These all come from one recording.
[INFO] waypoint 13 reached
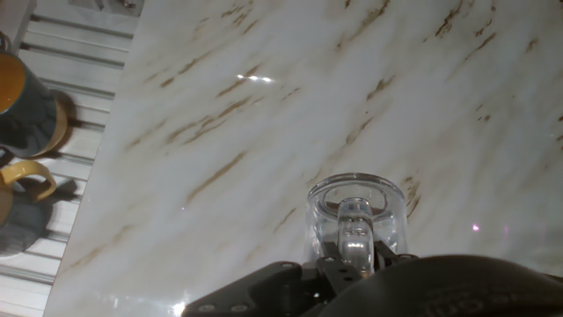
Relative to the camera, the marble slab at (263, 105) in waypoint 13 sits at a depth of 51.1 cm.
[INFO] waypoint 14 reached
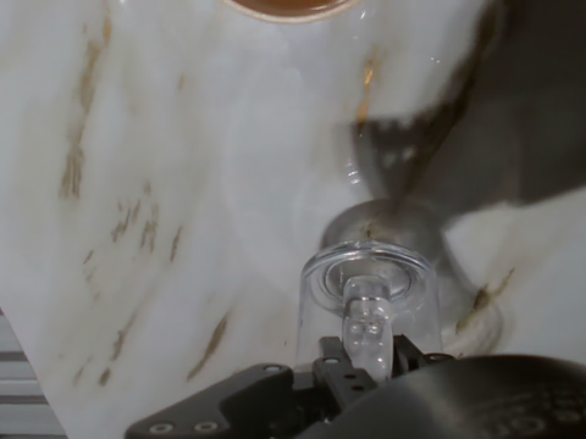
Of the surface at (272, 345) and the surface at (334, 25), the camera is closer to the surface at (334, 25).
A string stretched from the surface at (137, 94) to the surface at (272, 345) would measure 19.0 cm.
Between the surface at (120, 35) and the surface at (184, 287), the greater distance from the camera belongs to the surface at (184, 287).
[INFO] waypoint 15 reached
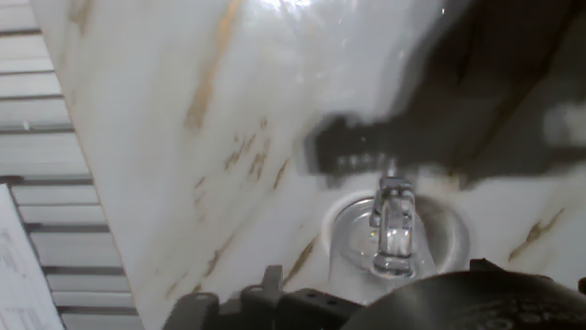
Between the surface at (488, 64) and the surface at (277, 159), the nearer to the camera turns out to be the surface at (488, 64).
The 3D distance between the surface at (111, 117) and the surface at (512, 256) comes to 32.3 cm.
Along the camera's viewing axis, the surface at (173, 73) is 30.3 cm out.
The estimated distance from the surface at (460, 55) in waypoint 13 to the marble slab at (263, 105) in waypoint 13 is 28.9 cm.
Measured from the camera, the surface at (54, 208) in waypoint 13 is 45.0 cm away.
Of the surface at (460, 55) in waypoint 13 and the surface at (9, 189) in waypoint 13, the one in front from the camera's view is the surface at (9, 189) in waypoint 13.
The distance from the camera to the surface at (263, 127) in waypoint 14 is 31.2 cm.
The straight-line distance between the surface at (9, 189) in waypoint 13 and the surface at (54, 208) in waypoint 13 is 7.7 cm.
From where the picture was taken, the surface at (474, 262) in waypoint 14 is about 33.4 cm away.
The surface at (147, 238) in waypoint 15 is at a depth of 36.4 cm.
